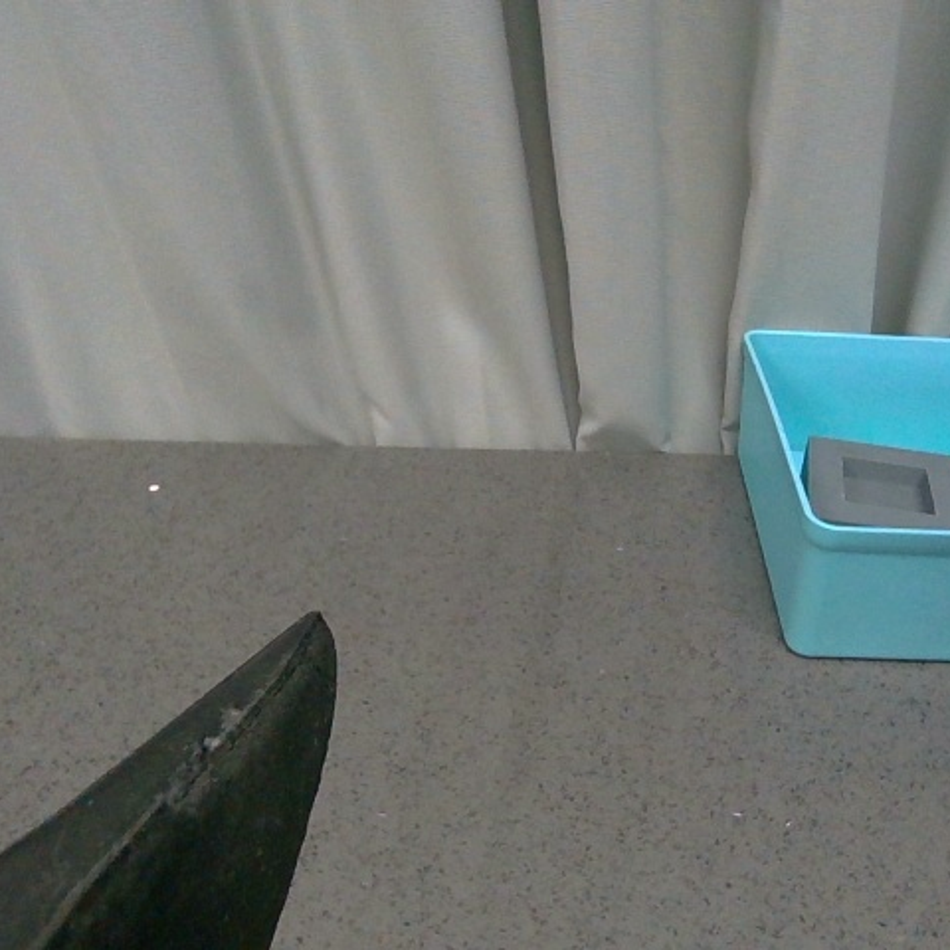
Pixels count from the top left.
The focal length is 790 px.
**Question:** Along the approach vector, what's the offset from the TCP to the square-recess cube at (861, 483)? Measure in mm.
**Answer:** Roughly 339 mm

**Question:** What's the spacing between the jaw tips and the blue box at (861, 592)? Measure in mm.
**Answer:** Roughly 349 mm

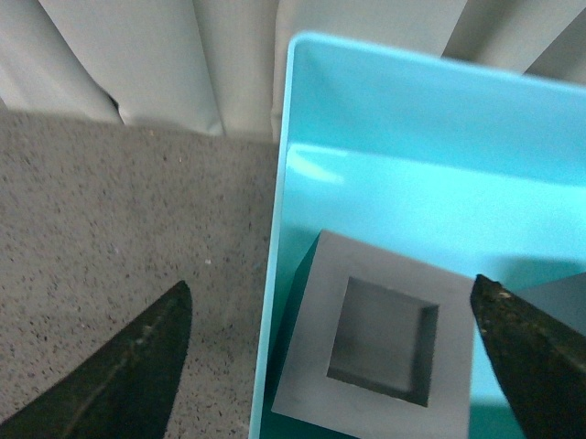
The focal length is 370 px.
**Question:** Along the approach vector, what's the offset from the TCP to the blue box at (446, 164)? Measure in mm.
**Answer:** Roughly 230 mm

**Question:** What's the spacing between the jaw tips and the square-recess cube at (377, 363)? Measure in mm.
**Answer:** Roughly 98 mm

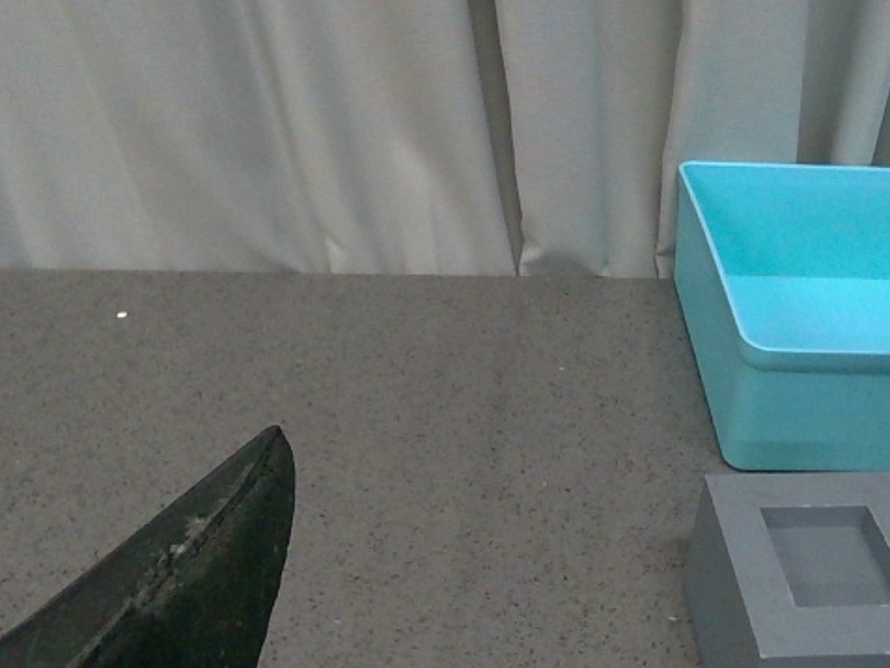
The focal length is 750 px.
**Question:** Along the approach vector, what's the offset from the TCP to the square-recess cube at (834, 633)? Measure in mm.
**Answer:** Roughly 101 mm

